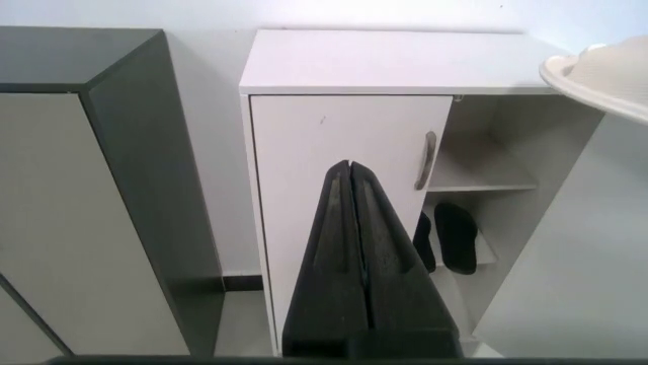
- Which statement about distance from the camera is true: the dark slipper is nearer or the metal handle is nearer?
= the metal handle is nearer
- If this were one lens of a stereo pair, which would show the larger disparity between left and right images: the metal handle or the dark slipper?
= the metal handle
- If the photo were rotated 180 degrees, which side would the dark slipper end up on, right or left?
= left
